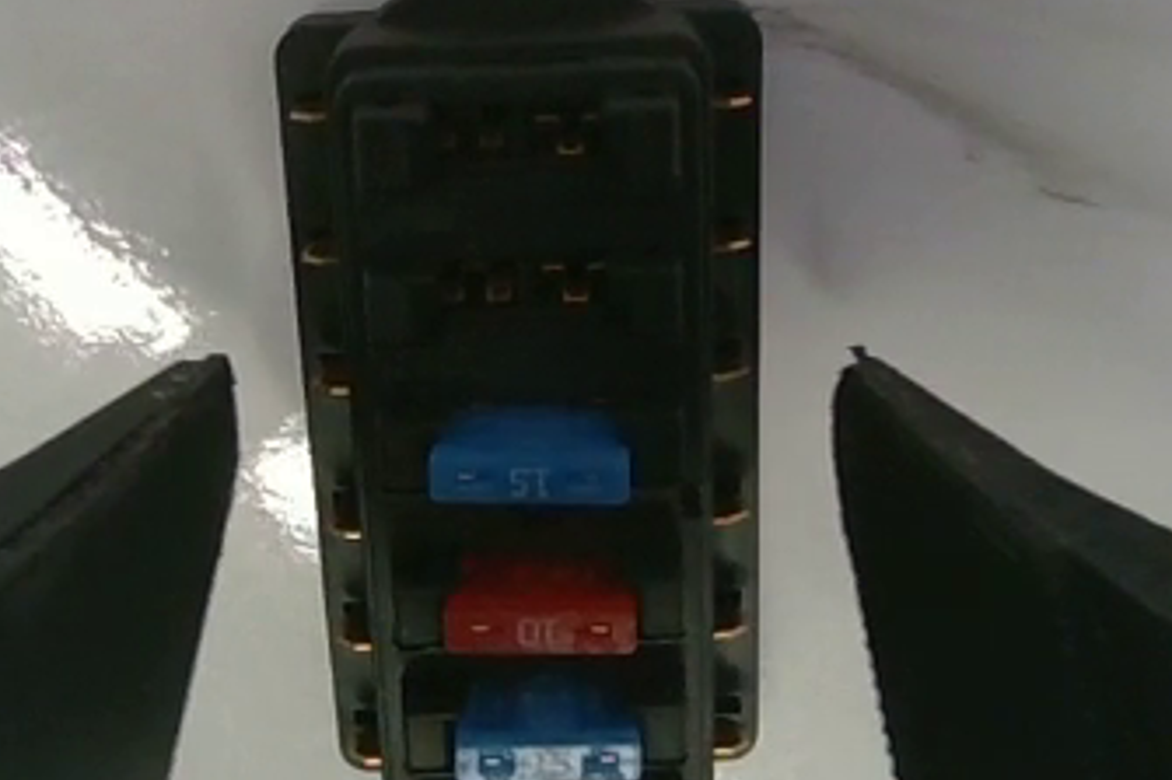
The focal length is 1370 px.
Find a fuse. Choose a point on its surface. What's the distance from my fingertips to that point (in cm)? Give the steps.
Where the fingertips would meet: pixel (474, 374), depth ≈ 15.0 cm
Fuse: pixel (519, 606), depth ≈ 13.3 cm
Ahead = object depth − fingertip depth = 13.3 − 15.0 = -1.7 cm
Right of the fingertips ≈ 0.5 cm
Down from the fingertips ≈ 2.1 cm
Distance = √(ahead² + right² + down²) = √((-1.7)² + 0.5² + 2.1²) = 2.7 cm
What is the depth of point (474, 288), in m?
0.130
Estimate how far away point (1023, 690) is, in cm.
9.0
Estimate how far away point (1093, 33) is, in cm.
15.4
